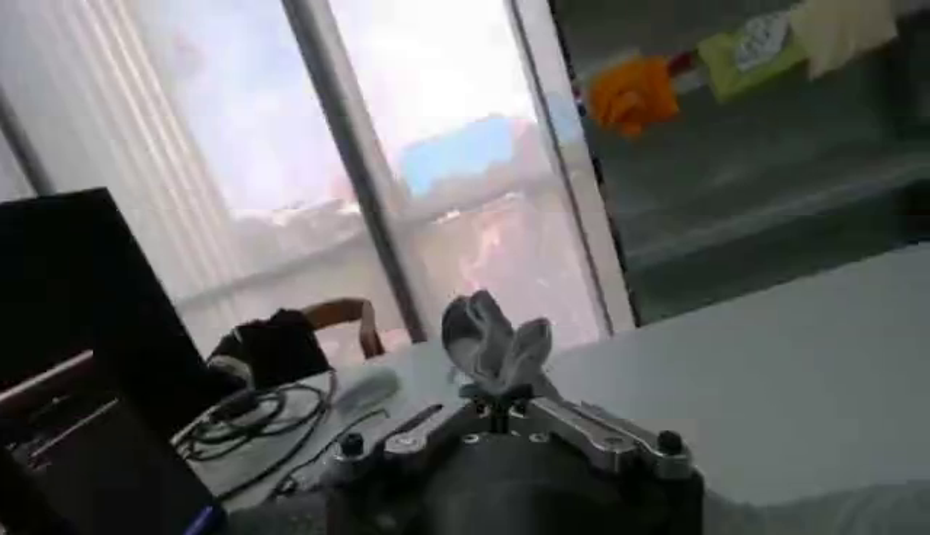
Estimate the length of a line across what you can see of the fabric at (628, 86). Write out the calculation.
Physical size ≈ 14.3 cm
Opposite edges: (619, 65), (646, 123)
Size in the image = √((646 − 619)² + (123 − 65)²) = 64 px
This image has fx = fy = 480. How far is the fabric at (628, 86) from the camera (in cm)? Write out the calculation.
Distance from the camera = focal length × physical size / size in the image = 480 × 14.3 / 64 = 107.2 cm
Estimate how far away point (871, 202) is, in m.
1.41
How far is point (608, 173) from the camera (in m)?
1.47
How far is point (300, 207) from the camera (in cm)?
184.6
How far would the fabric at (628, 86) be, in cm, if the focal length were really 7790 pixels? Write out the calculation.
Distance from the camera = focal length × physical size / size in the image = 7790 × 14.3 / 64 = 1740.6 cm
